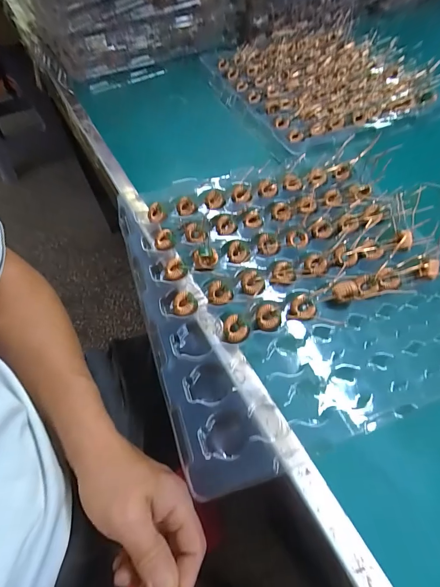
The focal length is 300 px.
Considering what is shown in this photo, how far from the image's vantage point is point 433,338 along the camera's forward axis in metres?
0.264

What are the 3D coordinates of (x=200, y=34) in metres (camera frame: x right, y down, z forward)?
(-0.035, -0.449, 0.527)

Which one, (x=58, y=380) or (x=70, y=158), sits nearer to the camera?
(x=58, y=380)

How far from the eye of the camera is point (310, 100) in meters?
0.442

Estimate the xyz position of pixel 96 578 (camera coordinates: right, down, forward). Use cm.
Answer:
(-11.1, 25.5, 27.2)

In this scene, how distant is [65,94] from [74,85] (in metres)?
0.030

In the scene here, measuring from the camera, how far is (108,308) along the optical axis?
1095mm

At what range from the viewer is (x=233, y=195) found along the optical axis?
1.085 ft

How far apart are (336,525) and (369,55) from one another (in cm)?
63.5

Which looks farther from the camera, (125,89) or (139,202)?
(125,89)

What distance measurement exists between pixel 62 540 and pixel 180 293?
0.231 meters

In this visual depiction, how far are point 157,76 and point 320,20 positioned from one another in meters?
0.356

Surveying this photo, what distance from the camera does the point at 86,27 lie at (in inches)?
17.18

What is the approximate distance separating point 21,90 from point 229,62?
120.1 cm

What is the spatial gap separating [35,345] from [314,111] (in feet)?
1.466

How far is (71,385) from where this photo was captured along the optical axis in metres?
0.278

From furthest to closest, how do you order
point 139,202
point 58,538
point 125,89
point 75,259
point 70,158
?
point 70,158, point 75,259, point 125,89, point 139,202, point 58,538

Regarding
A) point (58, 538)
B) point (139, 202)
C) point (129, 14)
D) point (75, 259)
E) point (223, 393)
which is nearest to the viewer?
point (223, 393)

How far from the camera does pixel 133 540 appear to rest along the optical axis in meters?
0.219

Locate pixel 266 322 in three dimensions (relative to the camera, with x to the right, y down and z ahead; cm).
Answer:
(3.9, 2.5, 25.7)

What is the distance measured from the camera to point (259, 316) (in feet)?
0.855

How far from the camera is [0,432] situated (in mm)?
235

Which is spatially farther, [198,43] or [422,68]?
[198,43]
